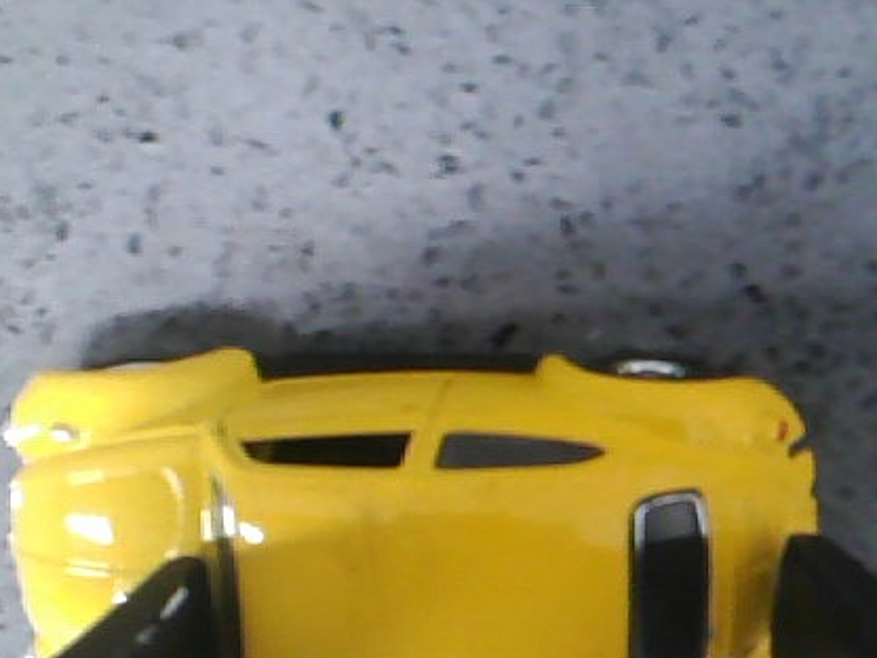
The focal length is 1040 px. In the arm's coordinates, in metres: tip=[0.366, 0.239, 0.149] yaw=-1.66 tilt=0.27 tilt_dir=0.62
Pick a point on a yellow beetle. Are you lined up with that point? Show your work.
Yellow beetle: at (471, 566)
Going straight down, the gripper lands at: (517, 625)
Error right in the picture ≈ -0.003 m
Error up in the picture ≈ 0.011 m
Picture right, in the arm's axes = (cos(yaw), sin(yaw)) = (cos(-1.66), sin(-1.66)) = (-0.089, -0.996)
Picture up, in the arm's axes = (-sin(yaw), cos(yaw)) = (0.996, -0.089)
Move = error right × picture right + error up × picture up = -0.003 × (-0.089, -0.996) + 0.011 × (0.996, -0.089) = (0.011, 0.002) m
Goal = tip + move = (0.366, 0.239) + (0.011, 0.002) = (0.377, 0.241) m
Distance to move = √(0.011² + 0.002²) = 0.011 m
Lined up (within 0.02 m)? 0.011 < 0.02, so yes
